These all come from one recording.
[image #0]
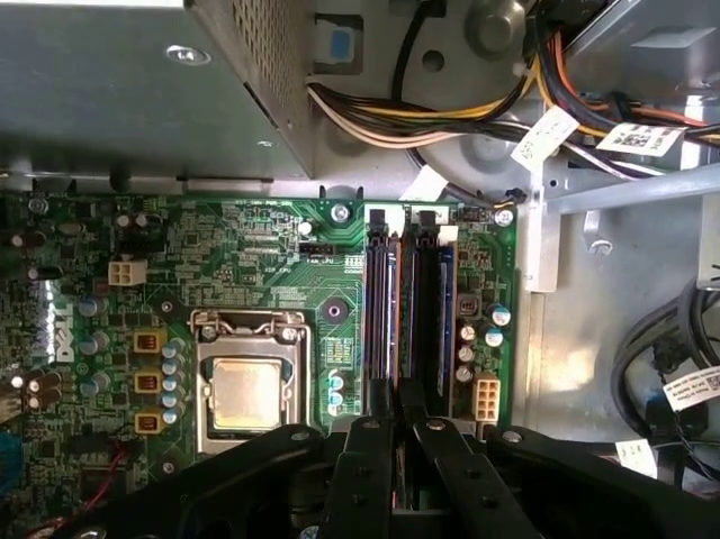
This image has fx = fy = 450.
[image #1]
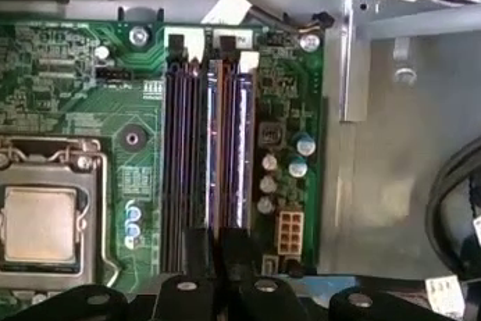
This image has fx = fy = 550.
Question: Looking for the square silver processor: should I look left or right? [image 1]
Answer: left

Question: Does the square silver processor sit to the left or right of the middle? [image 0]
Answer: left

